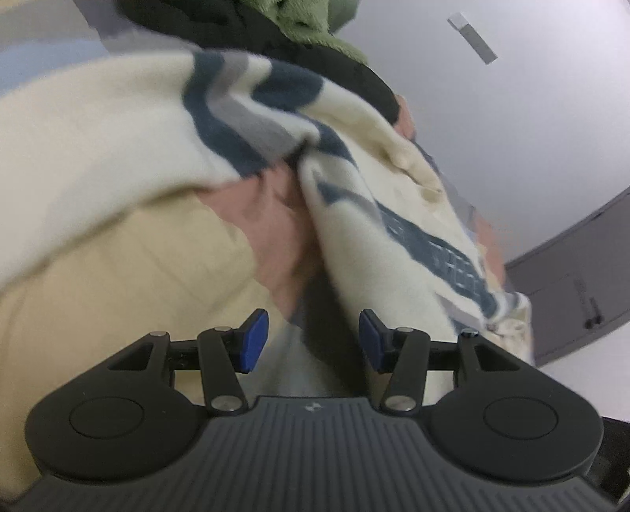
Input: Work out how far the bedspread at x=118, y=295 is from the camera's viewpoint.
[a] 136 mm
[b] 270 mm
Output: [a] 136 mm
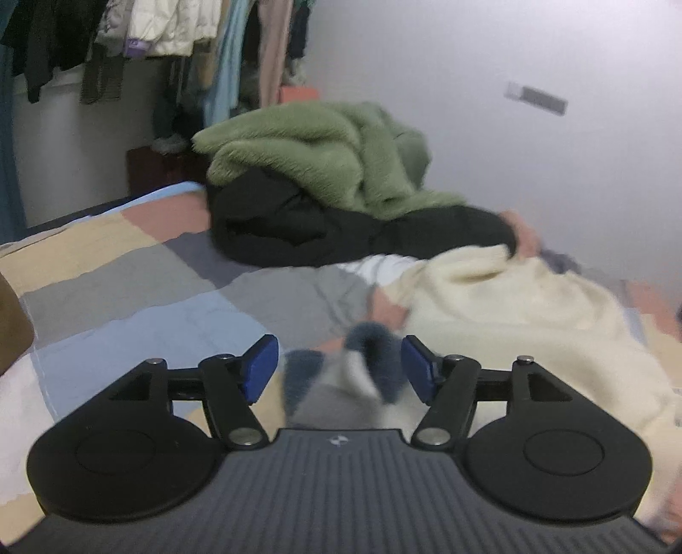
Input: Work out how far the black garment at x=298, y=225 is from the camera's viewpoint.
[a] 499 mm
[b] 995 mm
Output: [a] 499 mm
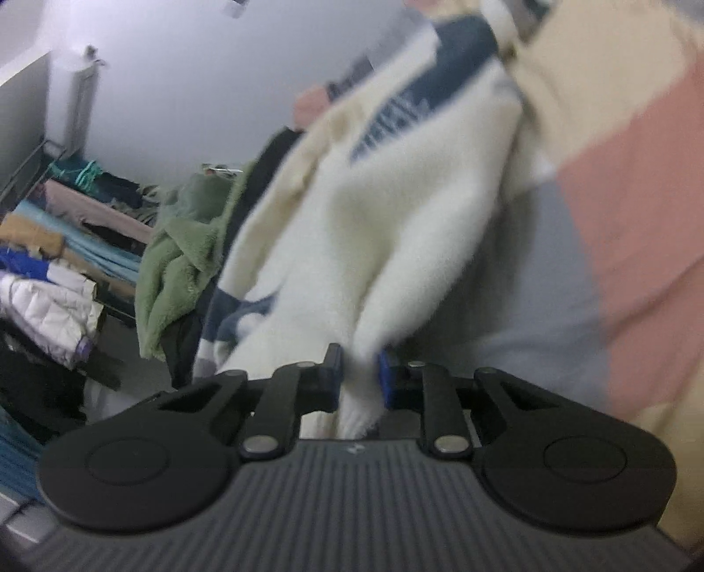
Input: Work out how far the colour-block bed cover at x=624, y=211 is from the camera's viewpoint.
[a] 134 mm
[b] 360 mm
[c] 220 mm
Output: [a] 134 mm
